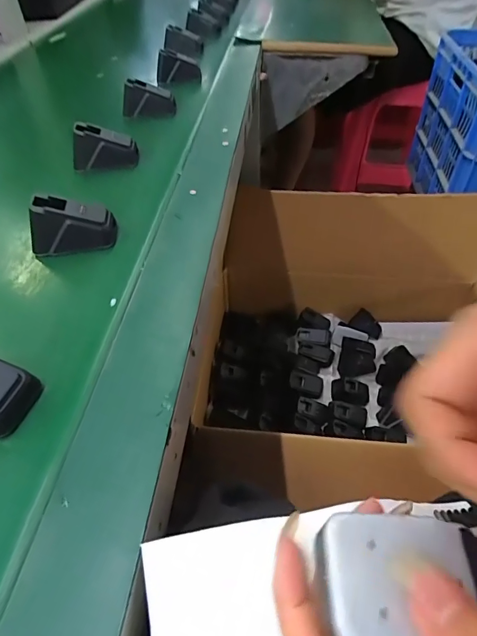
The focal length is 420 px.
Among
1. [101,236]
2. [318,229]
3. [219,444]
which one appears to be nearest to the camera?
[101,236]

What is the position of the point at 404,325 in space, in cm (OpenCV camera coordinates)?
(35.0, 1.5, 87.9)

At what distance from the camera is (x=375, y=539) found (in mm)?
155

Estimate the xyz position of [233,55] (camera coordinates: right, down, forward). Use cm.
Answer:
(-0.9, -47.9, 76.1)

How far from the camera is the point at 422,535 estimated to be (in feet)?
0.533

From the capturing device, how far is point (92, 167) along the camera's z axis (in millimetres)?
457

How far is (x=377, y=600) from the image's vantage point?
0.467ft

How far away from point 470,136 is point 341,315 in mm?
398

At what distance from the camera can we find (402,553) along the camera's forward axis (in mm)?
150

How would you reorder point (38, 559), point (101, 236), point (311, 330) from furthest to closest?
point (311, 330)
point (101, 236)
point (38, 559)

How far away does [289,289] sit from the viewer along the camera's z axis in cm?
85.7

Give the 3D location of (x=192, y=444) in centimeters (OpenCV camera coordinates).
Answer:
(-6.5, 18.1, 59.2)

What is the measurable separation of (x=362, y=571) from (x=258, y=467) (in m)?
0.451

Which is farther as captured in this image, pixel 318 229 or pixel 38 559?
pixel 318 229

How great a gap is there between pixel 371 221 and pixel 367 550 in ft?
2.150

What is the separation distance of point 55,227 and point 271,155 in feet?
5.047

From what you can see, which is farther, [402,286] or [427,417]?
[402,286]

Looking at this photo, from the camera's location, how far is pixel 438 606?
137 mm

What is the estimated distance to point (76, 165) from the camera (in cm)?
45.6

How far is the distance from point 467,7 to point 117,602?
1618mm

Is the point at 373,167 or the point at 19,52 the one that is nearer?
the point at 19,52

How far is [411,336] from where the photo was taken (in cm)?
87.4

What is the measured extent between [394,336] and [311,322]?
18.1 cm
